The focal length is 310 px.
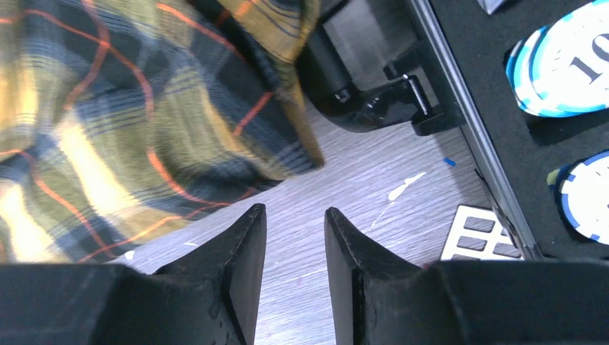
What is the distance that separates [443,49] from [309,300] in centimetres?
20.0

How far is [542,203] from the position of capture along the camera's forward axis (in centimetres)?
12.6

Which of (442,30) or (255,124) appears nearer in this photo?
(442,30)

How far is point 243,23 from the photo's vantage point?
0.409ft

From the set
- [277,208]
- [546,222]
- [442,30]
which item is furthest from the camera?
[277,208]

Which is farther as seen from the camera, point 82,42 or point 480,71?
point 82,42

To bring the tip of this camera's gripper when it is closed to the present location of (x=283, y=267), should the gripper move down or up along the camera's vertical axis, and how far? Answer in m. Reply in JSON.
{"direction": "down", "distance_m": 0.050}

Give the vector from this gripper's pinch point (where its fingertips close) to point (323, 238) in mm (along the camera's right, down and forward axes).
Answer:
(19, 25, 68)

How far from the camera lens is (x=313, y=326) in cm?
25.4

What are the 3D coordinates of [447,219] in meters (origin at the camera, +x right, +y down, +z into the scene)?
(0.092, 0.027, 0.193)

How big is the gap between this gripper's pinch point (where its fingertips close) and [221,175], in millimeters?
46

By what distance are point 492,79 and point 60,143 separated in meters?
0.23

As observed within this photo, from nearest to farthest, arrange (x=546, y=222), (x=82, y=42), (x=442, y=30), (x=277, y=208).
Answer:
(x=442, y=30)
(x=546, y=222)
(x=82, y=42)
(x=277, y=208)

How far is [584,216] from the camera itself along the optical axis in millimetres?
127

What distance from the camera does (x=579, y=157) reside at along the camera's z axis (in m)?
0.12

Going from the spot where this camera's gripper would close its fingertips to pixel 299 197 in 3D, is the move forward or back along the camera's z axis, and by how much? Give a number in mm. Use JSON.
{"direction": "forward", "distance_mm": 59}

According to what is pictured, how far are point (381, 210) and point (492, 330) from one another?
0.17 m

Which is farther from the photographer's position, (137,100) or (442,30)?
(137,100)

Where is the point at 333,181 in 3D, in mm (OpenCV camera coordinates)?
(21, 3, 198)

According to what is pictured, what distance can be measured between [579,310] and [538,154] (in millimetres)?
110

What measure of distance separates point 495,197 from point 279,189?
0.407ft

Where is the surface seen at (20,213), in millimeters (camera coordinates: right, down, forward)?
(-214, 29, 234)

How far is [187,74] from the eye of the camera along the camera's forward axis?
0.14 metres

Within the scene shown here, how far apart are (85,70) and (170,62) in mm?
56

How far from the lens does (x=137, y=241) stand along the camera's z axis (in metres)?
0.22

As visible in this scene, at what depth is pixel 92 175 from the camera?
0.588 ft

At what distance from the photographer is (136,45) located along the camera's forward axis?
0.14 metres
